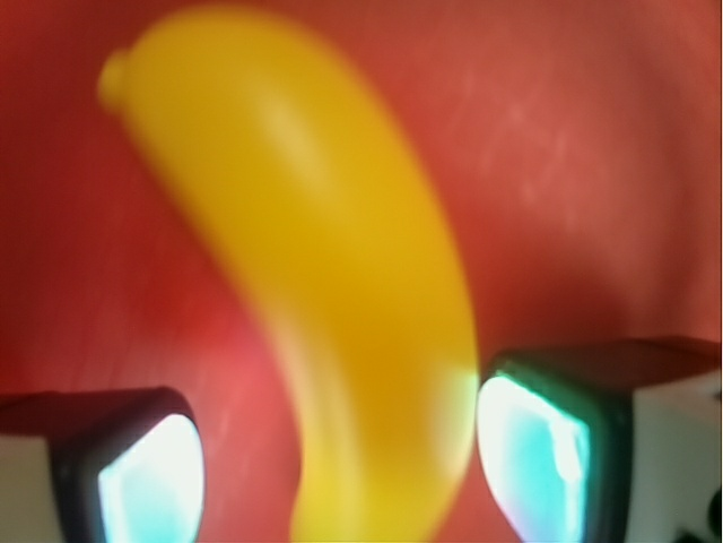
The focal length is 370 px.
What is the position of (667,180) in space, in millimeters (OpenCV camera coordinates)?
(72, -21, 76)

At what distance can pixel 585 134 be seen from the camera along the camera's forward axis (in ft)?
0.250

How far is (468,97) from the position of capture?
0.076 meters

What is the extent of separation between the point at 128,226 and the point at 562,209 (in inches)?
3.71

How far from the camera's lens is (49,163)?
0.077 meters

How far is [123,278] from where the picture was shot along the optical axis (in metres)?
0.080

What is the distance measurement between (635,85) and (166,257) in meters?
0.107

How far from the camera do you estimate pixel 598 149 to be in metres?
0.077

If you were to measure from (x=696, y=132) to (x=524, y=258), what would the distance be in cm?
4.8

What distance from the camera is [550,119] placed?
0.076m

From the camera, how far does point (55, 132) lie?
2.99 inches

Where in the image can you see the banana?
(328, 293)

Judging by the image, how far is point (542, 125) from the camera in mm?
76

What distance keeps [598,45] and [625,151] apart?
23 mm

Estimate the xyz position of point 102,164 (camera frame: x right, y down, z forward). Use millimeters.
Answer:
(-52, -24, 77)
